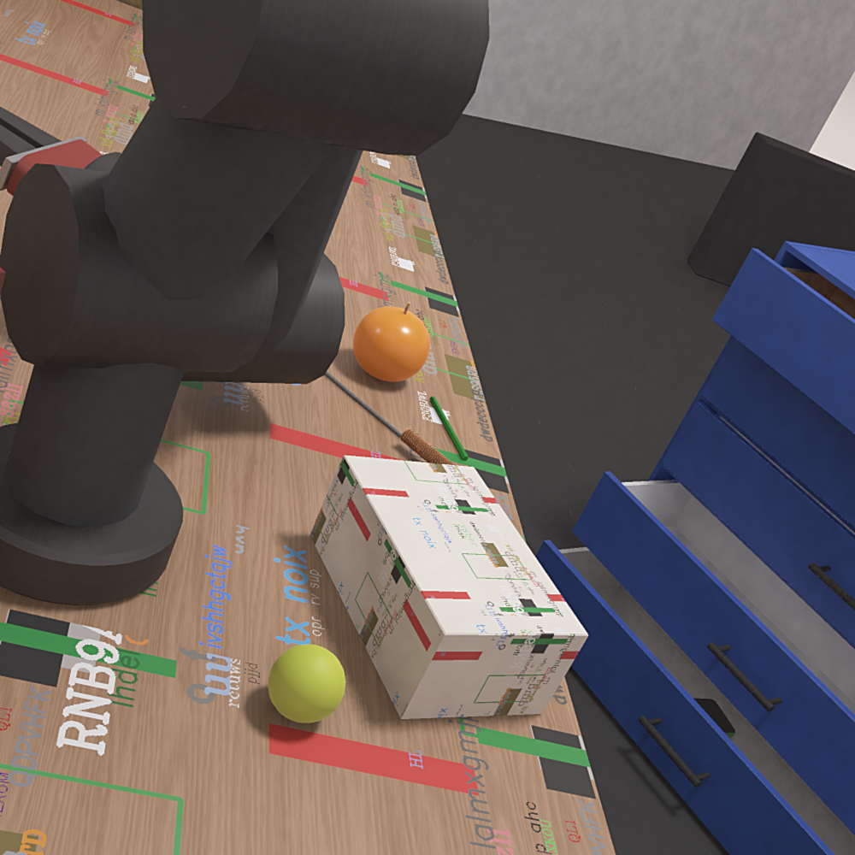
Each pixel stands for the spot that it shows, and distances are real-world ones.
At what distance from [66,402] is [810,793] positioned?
1500 mm

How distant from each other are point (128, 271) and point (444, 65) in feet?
0.580

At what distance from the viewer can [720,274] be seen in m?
3.855

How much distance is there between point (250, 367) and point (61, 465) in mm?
204

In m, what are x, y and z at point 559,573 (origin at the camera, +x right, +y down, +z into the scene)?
(0.198, 0.218, 1.863)

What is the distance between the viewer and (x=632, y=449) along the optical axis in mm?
2596

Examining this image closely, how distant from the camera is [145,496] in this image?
2.284ft

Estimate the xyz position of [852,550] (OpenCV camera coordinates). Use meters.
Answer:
(0.576, 0.166, 1.685)

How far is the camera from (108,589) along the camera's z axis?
0.652 m

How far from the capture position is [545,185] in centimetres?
403.8

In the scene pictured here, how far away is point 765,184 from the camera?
371.1cm

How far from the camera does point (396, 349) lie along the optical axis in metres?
0.974

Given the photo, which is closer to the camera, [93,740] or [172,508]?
[93,740]

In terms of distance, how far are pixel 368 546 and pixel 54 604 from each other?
0.585ft

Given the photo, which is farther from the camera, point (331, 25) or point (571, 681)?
point (571, 681)

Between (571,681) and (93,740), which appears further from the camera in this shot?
(571,681)

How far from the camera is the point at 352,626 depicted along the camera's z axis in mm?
728

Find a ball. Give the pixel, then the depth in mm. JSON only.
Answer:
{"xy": [306, 683], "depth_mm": 622}
